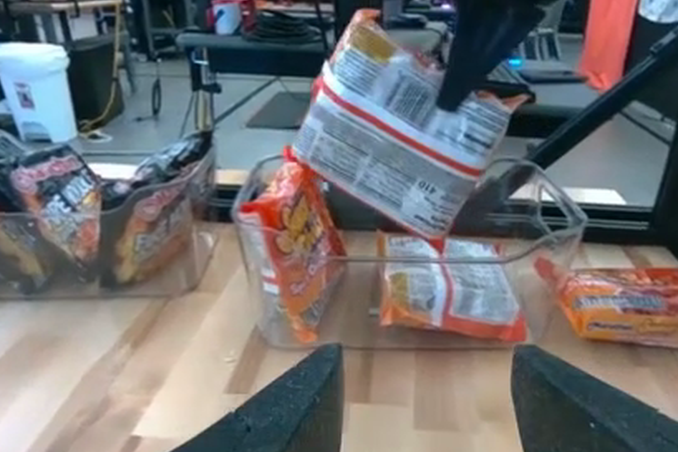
In the pointing direction, the distance still to close between the jaws and the orange Spicy Chicken packet @ <644, 307> is 0.276 m.
The side of the gripper that the orange Spicy Chicken packet @ <644, 307> is on is the right.
